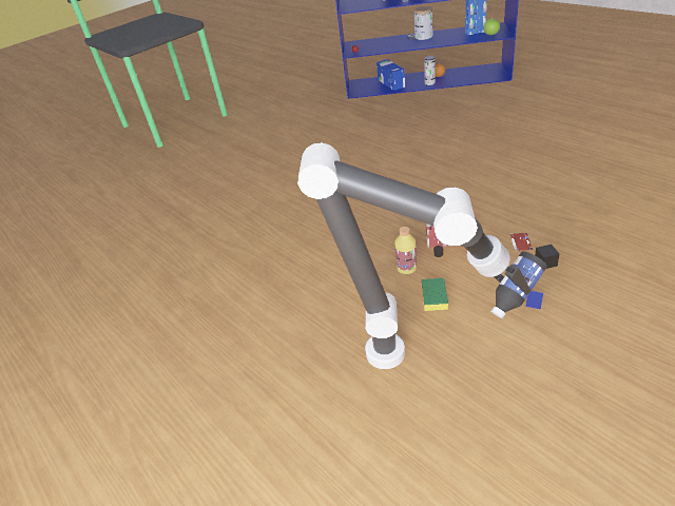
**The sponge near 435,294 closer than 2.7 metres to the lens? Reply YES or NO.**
YES

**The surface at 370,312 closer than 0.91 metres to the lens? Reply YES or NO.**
NO

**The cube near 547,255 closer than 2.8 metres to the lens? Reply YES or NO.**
YES

